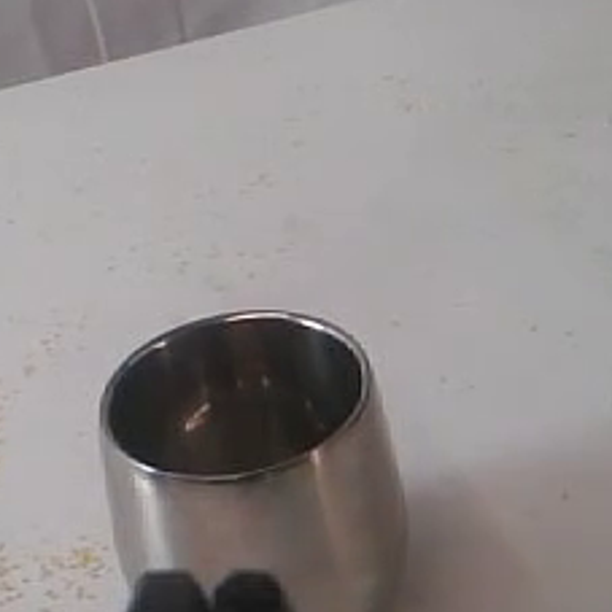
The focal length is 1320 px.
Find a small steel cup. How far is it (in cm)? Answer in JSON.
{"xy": [243, 440], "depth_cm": 35.2}
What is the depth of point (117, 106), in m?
0.670
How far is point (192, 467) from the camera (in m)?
0.344
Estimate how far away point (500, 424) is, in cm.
40.0
